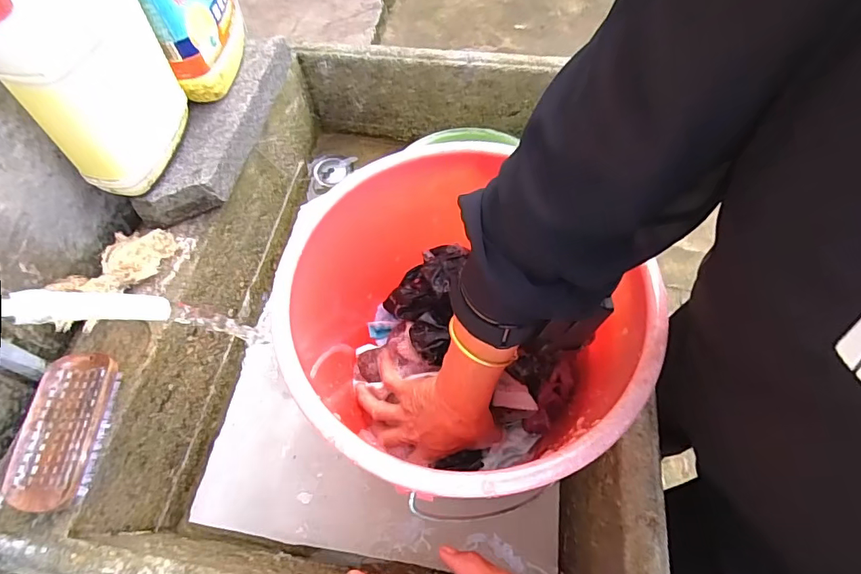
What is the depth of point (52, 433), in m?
0.394
